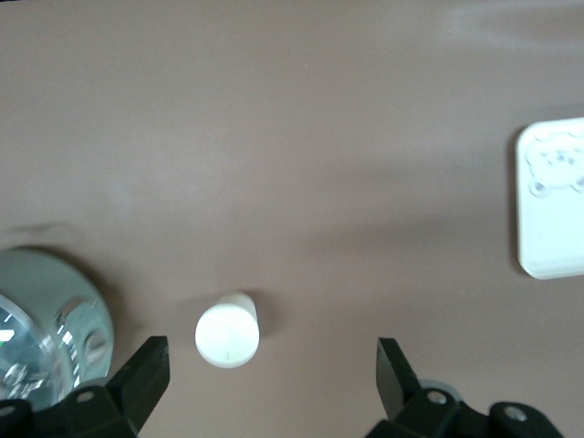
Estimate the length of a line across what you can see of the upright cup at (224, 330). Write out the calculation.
Physical size ≈ 7.9 cm
Edges: (194, 335), (258, 326)
Apparent size = sqrt((258 - 194)^2 + (335 - 326)^2) = 65 px
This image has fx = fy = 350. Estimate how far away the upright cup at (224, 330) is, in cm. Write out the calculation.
Depth = focal length * physical size / apparent size = 350 * 7.9 / 65 = 42.5 cm
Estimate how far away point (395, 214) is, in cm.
50.4
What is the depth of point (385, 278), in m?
0.515
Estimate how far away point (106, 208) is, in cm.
48.8
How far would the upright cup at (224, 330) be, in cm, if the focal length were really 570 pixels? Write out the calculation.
Depth = focal length * physical size / apparent size = 570 * 7.9 / 65 = 69.3 cm
